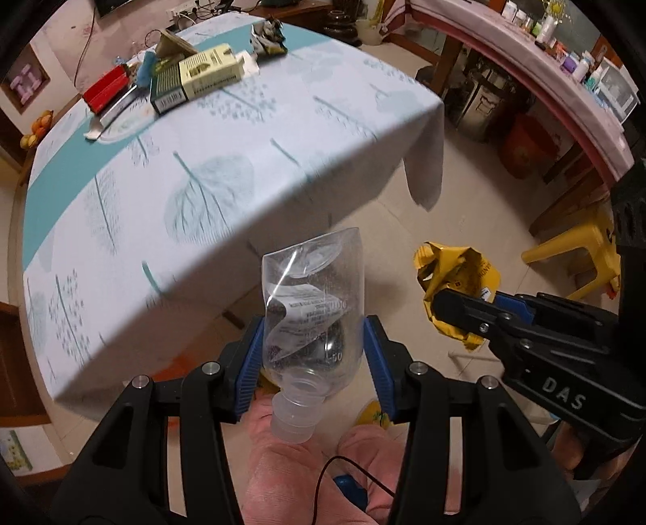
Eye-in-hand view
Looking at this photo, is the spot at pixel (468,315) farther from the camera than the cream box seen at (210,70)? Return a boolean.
False

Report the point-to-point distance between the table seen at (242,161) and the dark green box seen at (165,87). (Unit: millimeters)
184

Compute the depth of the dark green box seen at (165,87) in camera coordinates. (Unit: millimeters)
227

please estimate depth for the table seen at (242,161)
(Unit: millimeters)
220

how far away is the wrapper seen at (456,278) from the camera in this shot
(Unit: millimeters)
126

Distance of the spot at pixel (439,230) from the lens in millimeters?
933

